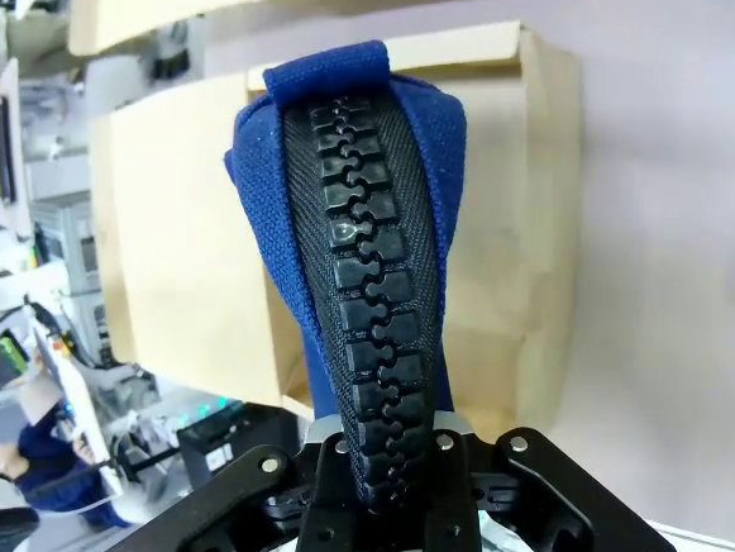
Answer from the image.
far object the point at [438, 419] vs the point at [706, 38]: the point at [706, 38]
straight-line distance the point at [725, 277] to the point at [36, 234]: 224.2 centimetres
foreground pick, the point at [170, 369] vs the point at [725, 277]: the point at [725, 277]
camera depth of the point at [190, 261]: 33.9 centimetres
